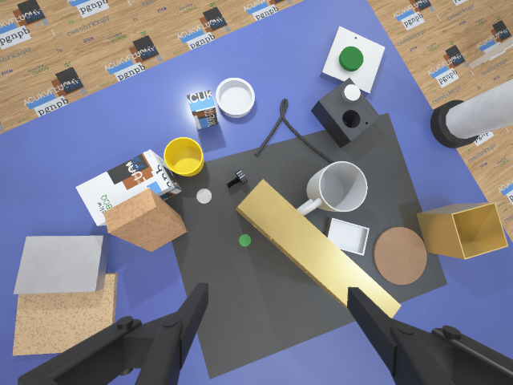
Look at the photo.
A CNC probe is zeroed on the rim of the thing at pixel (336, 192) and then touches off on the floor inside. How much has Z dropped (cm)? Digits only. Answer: 6.1
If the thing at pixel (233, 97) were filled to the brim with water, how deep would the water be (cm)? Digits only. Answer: 1.3
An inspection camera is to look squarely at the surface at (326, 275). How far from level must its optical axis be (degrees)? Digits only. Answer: 90
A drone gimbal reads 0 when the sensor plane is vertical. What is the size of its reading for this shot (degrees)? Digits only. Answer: 82
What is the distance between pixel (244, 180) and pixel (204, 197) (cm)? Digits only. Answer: 7.3
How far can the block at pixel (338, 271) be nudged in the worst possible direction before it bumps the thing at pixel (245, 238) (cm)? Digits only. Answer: 1.7
